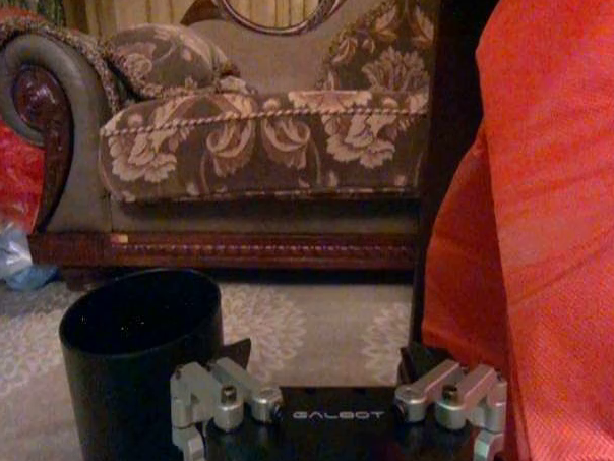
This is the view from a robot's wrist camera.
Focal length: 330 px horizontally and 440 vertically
I need to know: is the trash bin at column 139, row 361 nearer the camera than pixel column 227, row 207 is? True or false? True.
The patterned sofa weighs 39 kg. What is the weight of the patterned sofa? 39 kg
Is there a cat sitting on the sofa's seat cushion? No, there is no cat on the seat cushion.
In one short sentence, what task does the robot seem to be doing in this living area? It seems to be tidying up, perhaps putting rubbish into the black bin.
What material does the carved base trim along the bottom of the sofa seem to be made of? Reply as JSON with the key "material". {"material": "wood"}
